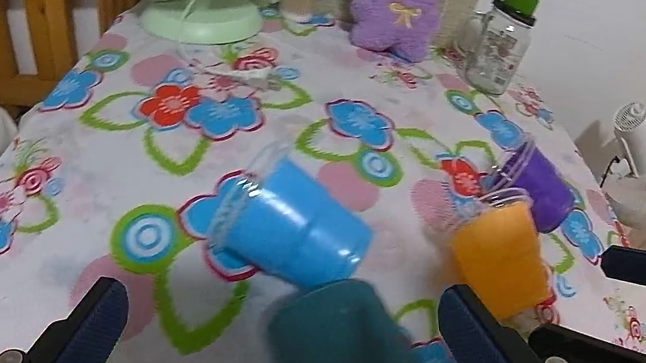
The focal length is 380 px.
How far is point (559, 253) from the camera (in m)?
0.293
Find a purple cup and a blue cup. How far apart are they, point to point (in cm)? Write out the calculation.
Purple cup: at (525, 170), depth ≈ 28.0 cm
Blue cup: at (278, 220), depth ≈ 19.9 cm
Difference in the image plane ≈ 21.9 cm
Depth difference = 28.0 − 19.9 = 8.1 cm
Straight-line distance = √(difference in the image plane² + depth difference²) = √(21.9² + 8.1²) = 23.3 cm
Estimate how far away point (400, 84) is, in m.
0.457
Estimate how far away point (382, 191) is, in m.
0.311
